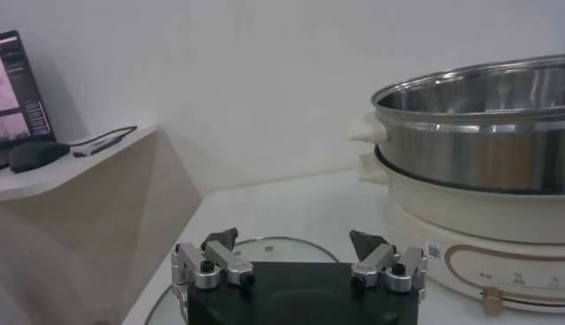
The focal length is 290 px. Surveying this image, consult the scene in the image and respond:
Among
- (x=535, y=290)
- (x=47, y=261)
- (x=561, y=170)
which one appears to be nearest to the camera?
(x=561, y=170)

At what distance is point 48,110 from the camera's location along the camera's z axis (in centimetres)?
70.7

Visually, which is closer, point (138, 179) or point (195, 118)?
point (195, 118)

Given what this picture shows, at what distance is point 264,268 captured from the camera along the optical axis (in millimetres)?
167

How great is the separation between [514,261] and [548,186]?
84 millimetres

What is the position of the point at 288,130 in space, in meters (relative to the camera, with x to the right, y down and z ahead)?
(0.013, -0.086, 0.675)

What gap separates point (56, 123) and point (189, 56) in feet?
1.271

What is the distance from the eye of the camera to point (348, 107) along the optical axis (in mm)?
649

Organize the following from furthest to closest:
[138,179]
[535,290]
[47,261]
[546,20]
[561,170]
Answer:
[47,261], [138,179], [546,20], [535,290], [561,170]

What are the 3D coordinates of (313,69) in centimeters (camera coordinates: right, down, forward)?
(6.8, -21.1, 62.9)

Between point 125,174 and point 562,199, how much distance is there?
2.664ft

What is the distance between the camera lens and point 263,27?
0.610 meters

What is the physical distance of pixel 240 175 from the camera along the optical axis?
0.721 m

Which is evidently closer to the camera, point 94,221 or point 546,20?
point 546,20

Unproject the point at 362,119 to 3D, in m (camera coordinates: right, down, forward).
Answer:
(0.104, -0.062, 0.380)

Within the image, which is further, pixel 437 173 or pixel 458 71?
pixel 458 71

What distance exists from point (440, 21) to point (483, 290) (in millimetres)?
518

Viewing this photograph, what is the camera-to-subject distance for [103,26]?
636 mm

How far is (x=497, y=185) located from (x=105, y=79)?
0.765 metres

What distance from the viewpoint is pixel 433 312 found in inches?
12.63

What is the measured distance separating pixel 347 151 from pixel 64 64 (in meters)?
0.689

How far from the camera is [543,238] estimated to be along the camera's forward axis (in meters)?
0.257

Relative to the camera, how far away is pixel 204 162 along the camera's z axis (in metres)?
0.719
